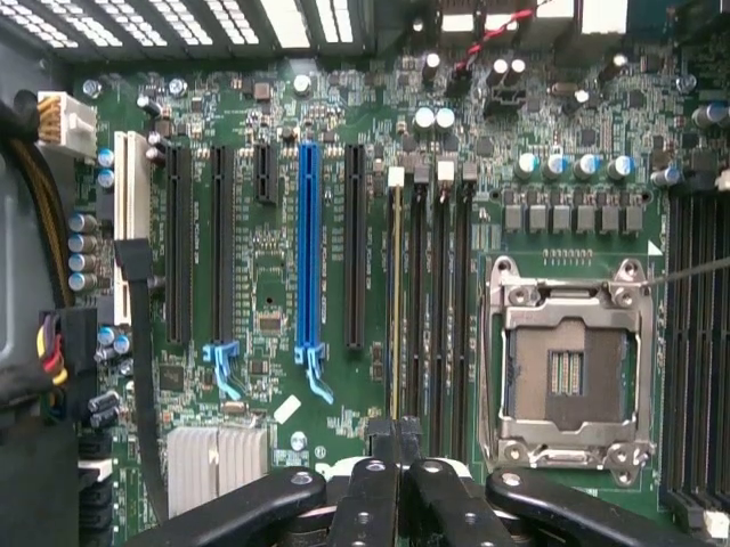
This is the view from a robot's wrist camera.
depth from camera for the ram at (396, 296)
17.4 centimeters.
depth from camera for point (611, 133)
19.9 centimeters.
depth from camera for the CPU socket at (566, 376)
20.1 centimeters.
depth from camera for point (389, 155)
20.5 centimeters.
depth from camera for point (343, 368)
20.8 centimeters.
